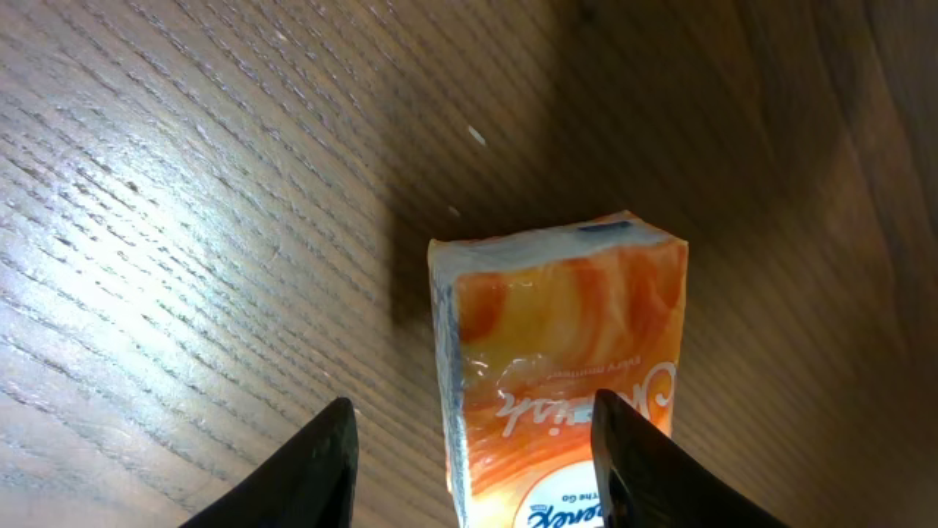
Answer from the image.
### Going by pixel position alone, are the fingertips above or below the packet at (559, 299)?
In the image, the fingertips are below the packet at (559, 299).

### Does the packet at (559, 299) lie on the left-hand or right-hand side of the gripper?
I'd say right.

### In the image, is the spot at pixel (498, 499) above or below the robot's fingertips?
In the image, the spot at pixel (498, 499) is below the robot's fingertips.

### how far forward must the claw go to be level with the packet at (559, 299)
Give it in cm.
The packet at (559, 299) is 0.8 cm ahead.

